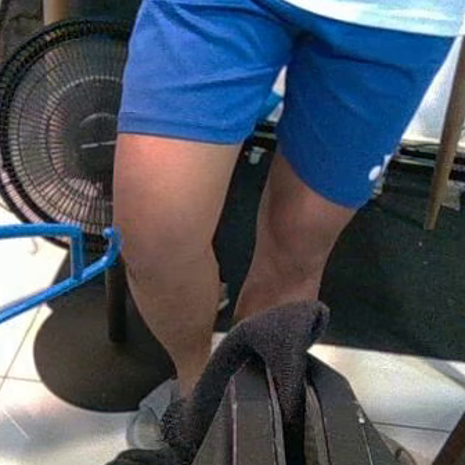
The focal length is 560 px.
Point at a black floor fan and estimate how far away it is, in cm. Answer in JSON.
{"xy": [53, 98], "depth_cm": 76.2}
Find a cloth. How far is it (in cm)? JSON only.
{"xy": [213, 38], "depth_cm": 50.4}
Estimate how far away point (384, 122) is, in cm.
57.5
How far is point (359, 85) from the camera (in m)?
0.551
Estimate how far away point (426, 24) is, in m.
0.520
